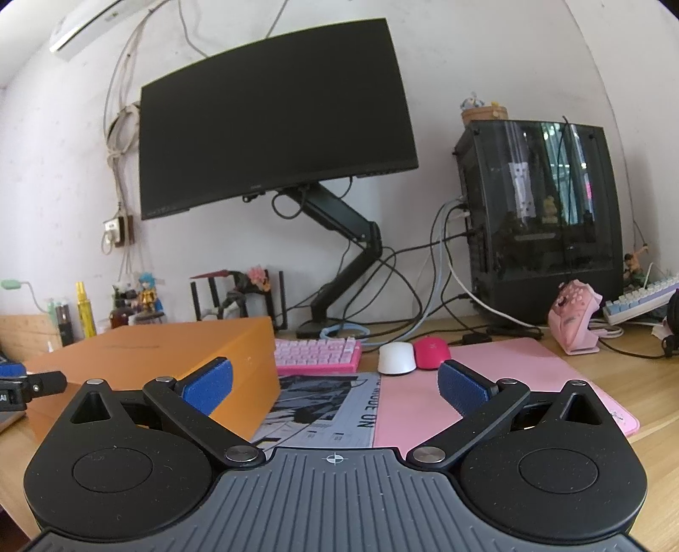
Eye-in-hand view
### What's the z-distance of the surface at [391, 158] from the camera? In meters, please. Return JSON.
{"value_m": 0.517}

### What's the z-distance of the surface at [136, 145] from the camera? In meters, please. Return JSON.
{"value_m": 0.856}

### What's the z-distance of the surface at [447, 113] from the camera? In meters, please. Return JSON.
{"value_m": 0.701}

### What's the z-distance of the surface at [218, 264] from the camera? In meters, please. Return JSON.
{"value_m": 0.862}

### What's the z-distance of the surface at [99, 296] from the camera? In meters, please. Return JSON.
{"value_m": 0.977}

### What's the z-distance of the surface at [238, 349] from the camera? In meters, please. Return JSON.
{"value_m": 0.327}

